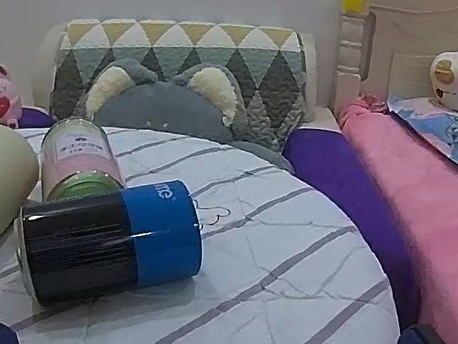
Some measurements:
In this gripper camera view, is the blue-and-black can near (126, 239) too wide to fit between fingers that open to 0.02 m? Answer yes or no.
yes
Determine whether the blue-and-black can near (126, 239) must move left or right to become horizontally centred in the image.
right
